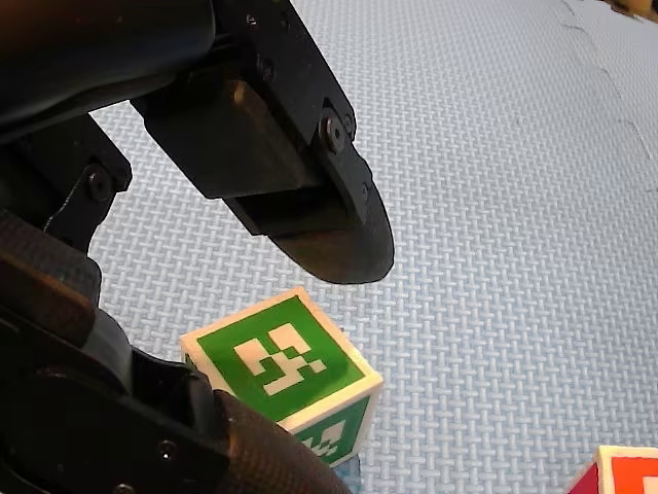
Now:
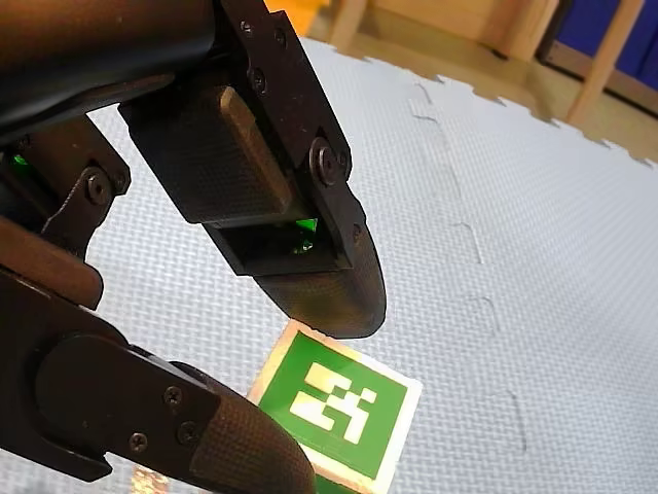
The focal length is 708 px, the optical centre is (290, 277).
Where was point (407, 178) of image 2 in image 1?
[567, 78]
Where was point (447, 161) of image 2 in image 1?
[601, 65]
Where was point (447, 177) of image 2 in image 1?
[604, 79]
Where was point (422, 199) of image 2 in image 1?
[584, 96]
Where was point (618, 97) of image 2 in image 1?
out of view
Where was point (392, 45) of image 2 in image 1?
out of view
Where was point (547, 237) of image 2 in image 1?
out of view
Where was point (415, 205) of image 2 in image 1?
[579, 101]
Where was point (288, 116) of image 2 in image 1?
moved
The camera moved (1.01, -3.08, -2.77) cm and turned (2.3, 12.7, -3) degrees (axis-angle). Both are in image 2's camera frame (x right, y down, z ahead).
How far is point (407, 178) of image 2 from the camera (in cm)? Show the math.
In image 1: (567, 78)
Lens distortion: too large to triangulate
Depth ≈ 38.0 cm
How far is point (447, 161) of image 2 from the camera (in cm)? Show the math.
In image 1: (601, 65)
Lens distortion: too large to triangulate
Depth ≈ 41.0 cm
